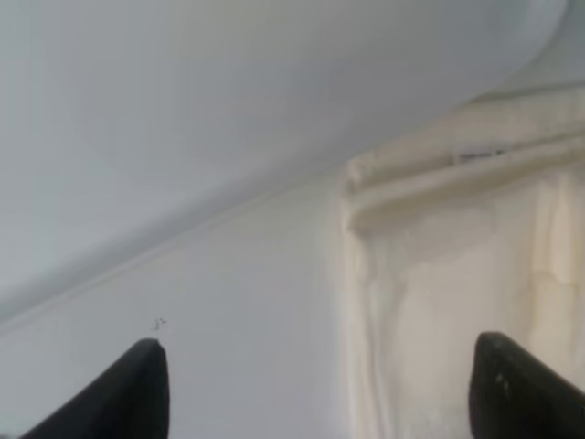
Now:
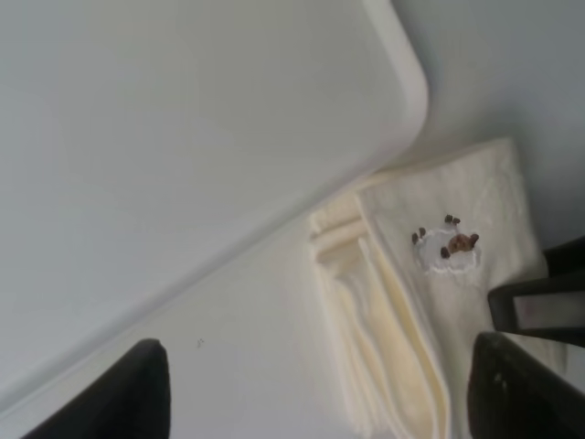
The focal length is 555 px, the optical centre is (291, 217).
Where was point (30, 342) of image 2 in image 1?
out of view
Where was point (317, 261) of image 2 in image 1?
[351, 228]
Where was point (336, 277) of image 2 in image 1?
[374, 254]
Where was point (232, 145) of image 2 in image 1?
[247, 25]
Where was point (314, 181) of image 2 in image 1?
[368, 105]
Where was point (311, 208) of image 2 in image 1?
[355, 146]
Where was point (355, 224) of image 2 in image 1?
[416, 179]
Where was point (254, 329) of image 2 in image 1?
[243, 318]
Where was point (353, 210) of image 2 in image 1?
[416, 158]
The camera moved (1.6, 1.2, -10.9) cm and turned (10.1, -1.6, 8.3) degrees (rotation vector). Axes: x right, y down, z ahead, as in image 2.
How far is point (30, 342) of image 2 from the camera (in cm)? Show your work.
In image 1: out of view, so can't triangulate
Depth by eye ≈ 25.9 cm
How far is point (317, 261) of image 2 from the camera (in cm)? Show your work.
In image 1: (351, 228)
Lens distortion: small
With the camera's turn undone = (351, 228) rotated by (-10.1, 1.6, -8.3) degrees = (376, 317)
Parallax in x = 376 - 317 = 59 px
Pixels from centre = 376 - 291 = 85 px
Depth = (focal length · move right - pixels from centre · move ahead) / parallax = (555 · 1.6 - 85 · (-10.9)) / 59 = (888 - (-926.5)) / 59 = 1814.5 / 59 = 30.8 cm
